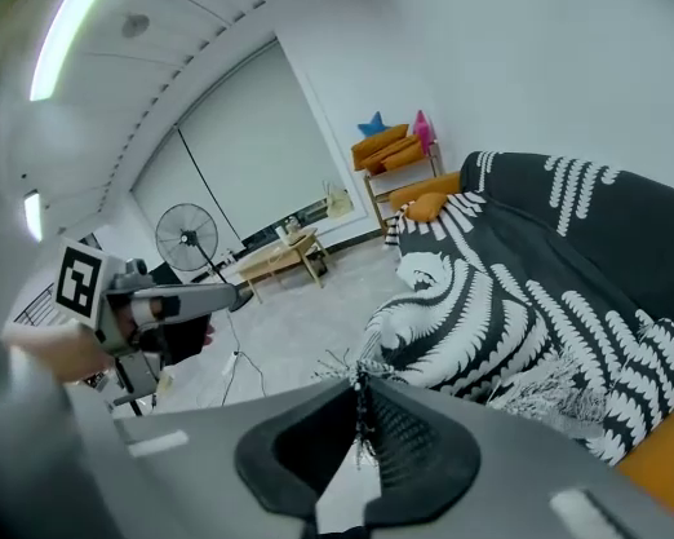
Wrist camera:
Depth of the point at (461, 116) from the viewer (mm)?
982
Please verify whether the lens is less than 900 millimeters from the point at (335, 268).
Nope.
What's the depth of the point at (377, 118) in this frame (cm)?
148.1
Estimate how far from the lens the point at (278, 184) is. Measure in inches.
87.4
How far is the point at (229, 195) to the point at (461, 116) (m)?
2.630
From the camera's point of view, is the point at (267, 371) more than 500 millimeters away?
Yep.
